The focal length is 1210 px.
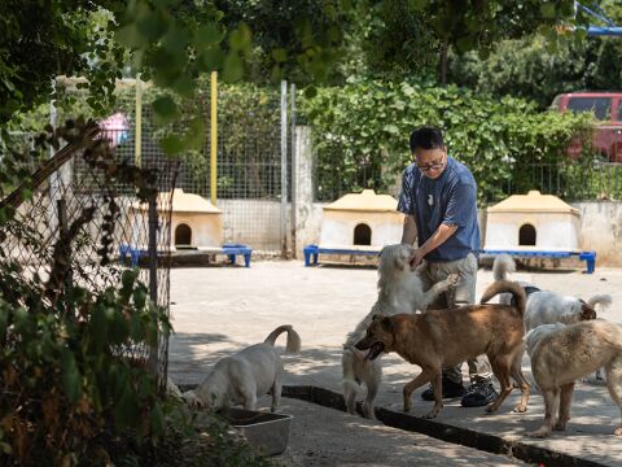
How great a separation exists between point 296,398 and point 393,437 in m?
1.56

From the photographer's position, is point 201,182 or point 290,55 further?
point 201,182

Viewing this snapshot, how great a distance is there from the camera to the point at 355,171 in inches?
814

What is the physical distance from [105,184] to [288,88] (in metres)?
15.8

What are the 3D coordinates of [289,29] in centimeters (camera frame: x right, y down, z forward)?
(-47, -446, 2651)

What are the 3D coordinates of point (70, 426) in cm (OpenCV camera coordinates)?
(-95, 76, 479)

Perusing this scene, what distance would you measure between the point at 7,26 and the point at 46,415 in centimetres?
331

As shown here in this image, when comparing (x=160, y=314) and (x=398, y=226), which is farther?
(x=398, y=226)

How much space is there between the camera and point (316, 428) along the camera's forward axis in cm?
778

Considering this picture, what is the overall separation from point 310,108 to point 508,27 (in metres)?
3.56

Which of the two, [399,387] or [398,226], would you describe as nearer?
[399,387]

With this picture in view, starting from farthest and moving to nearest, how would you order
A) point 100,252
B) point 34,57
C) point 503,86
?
point 503,86 → point 34,57 → point 100,252

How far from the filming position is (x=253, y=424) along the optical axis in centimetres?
656

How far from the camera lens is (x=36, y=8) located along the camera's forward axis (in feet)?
25.9

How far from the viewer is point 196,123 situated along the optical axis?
3874 mm

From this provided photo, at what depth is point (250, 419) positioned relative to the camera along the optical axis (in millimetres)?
6810

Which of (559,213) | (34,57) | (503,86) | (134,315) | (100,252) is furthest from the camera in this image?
(503,86)

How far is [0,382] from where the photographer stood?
498cm

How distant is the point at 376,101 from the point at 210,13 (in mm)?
12723

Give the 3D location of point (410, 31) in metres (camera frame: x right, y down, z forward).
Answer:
(0.64, -1.31, 7.87)

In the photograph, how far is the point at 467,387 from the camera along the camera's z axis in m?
9.34

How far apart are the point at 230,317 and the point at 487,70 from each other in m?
23.5

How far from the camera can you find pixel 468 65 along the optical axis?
35473 millimetres
